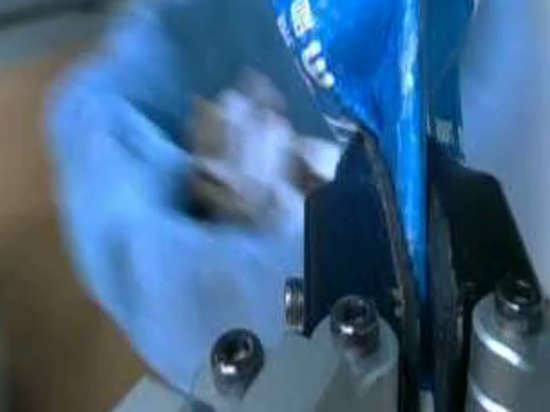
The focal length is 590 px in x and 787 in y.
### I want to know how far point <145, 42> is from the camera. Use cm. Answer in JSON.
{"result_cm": 36.5}

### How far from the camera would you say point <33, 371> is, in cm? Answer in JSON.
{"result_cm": 59.5}

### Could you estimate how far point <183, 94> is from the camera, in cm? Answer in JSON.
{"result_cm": 39.1}

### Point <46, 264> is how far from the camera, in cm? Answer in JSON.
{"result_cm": 67.5}

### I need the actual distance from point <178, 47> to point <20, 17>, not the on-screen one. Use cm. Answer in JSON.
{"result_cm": 74.4}

